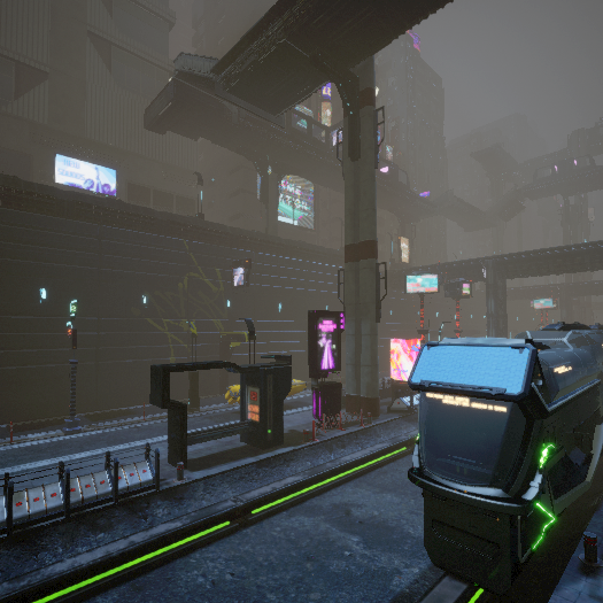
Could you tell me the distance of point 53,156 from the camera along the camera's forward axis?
36470mm

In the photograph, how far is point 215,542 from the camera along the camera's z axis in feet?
34.6

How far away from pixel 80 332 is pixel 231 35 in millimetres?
47553

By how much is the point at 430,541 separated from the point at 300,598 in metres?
3.24

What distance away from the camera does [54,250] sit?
22.9m

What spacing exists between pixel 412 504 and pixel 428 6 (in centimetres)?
2165

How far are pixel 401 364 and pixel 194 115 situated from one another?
35.9 m

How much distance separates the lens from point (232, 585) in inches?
343

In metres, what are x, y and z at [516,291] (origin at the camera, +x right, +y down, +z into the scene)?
(36.53, -1.69, 60.53)

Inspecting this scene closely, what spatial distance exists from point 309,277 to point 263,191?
10.2 m

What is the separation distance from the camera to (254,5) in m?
48.1

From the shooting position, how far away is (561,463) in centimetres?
852

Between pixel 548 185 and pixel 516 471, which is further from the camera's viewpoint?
pixel 548 185

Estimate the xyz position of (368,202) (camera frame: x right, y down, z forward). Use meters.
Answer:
(3.92, -5.69, 21.34)

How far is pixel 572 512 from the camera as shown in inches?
440

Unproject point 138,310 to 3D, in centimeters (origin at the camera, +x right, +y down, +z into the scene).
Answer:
(-1117, 68, 2601)

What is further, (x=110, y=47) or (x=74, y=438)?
(x=110, y=47)

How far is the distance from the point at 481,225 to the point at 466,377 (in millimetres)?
75186

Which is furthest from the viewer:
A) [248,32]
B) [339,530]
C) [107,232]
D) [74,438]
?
[107,232]

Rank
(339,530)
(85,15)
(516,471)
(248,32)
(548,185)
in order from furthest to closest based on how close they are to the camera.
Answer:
1. (548,185)
2. (85,15)
3. (248,32)
4. (339,530)
5. (516,471)

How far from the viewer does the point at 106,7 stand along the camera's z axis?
135ft

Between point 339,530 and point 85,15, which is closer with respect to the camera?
point 339,530

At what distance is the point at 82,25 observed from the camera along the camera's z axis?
128ft
